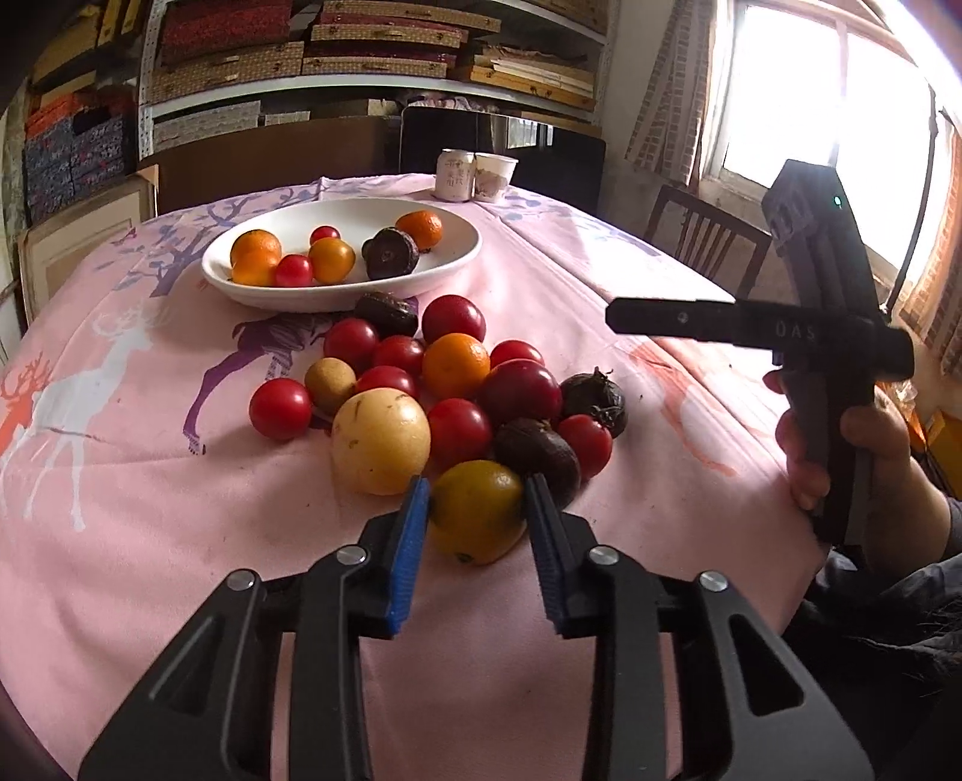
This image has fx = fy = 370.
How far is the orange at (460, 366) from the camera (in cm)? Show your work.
Real size ≈ 3.3 cm
Endpoints: (422, 366), (489, 366)
Size in the image = 489 - 422 = 67 px
Distance from the camera = focal length * real size / size in the image = 370 * 3.3 / 67 = 18.2 cm
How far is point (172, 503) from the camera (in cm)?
12.1
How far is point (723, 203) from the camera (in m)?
1.126
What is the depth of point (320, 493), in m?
0.145
